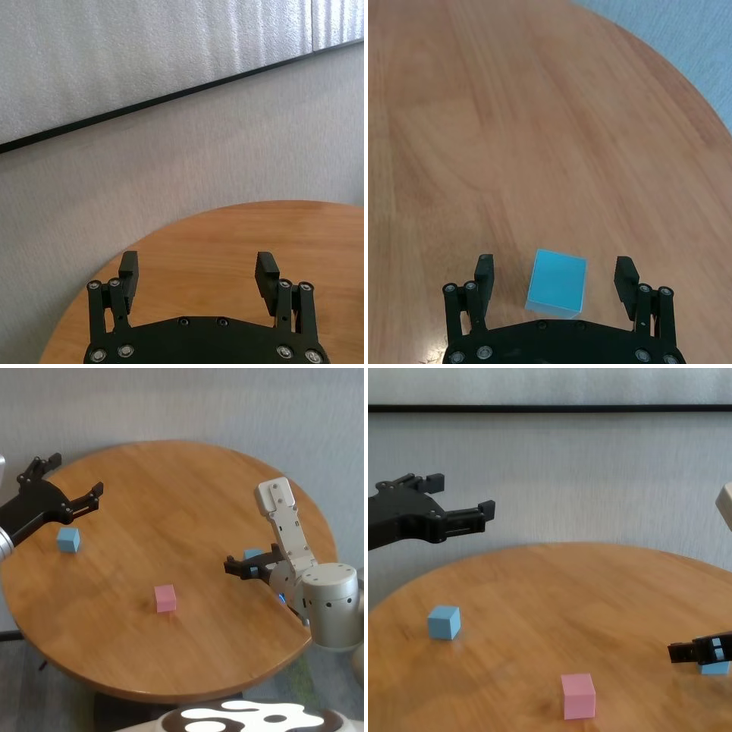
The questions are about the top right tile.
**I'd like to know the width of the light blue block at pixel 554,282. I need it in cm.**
approximately 3.1 centimetres

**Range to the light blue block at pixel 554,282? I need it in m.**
approximately 0.169 metres

